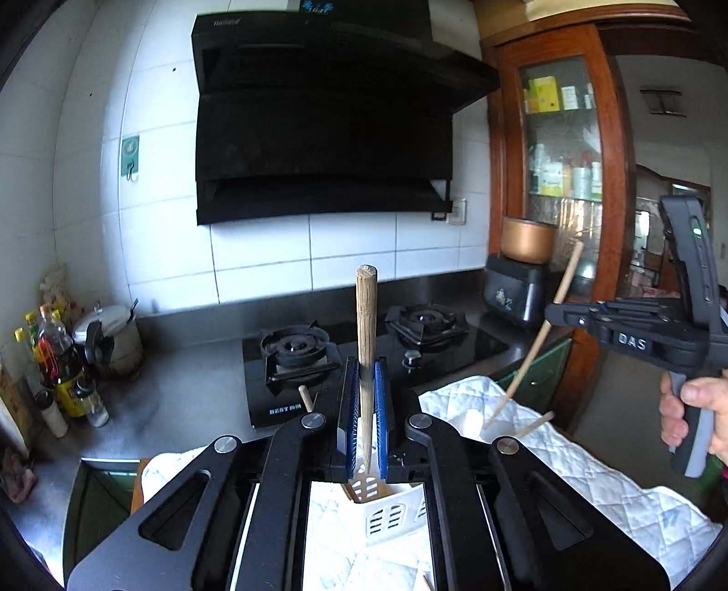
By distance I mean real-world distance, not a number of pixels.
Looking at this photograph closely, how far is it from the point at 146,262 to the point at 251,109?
575 millimetres

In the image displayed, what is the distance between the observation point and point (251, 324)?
896 millimetres

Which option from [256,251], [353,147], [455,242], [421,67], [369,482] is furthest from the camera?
[455,242]

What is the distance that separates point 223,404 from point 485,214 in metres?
1.281

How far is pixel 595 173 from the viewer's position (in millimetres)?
738

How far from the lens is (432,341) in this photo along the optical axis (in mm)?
830

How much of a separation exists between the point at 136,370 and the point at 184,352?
0.591 feet

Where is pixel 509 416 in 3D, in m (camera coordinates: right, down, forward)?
(0.291, 0.243, 0.477)

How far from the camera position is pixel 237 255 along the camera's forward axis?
0.841 m

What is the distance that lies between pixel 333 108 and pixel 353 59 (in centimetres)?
18.7

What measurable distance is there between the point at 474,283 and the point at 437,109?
2.595ft

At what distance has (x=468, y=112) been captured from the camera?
101.9 cm

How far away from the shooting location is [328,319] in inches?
39.62

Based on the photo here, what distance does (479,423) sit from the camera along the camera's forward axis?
1.041 feet

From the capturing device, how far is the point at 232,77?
20.68 inches

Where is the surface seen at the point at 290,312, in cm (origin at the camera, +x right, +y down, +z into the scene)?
(-25.1, 5.7, 94.3)

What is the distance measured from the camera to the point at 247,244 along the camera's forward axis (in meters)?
0.845

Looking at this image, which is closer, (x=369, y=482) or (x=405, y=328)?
(x=369, y=482)

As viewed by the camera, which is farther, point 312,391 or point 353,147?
point 353,147

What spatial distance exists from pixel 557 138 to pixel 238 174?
1214mm

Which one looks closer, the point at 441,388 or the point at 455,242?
the point at 441,388

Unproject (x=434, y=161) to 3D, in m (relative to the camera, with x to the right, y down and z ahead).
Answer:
(0.255, -0.490, 0.927)

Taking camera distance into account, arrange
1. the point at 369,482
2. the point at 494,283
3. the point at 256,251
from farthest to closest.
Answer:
1. the point at 494,283
2. the point at 256,251
3. the point at 369,482
